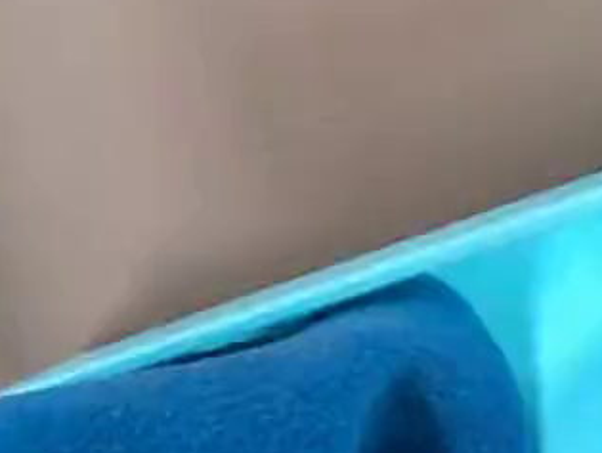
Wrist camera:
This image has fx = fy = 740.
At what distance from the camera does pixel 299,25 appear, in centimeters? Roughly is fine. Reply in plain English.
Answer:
The range from the camera to pixel 299,25 is 23 centimeters.
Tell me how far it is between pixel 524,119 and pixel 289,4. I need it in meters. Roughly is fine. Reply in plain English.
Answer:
The Euclidean distance from pixel 524,119 to pixel 289,4 measures 0.08 meters.
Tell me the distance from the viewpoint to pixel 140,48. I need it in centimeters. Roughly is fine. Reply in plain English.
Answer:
From the viewpoint of this photo, pixel 140,48 is 24 centimeters away.
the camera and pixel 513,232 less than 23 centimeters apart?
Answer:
Yes
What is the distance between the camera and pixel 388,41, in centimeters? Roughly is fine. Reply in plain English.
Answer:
In this image, the depth of pixel 388,41 is roughly 23 centimeters.
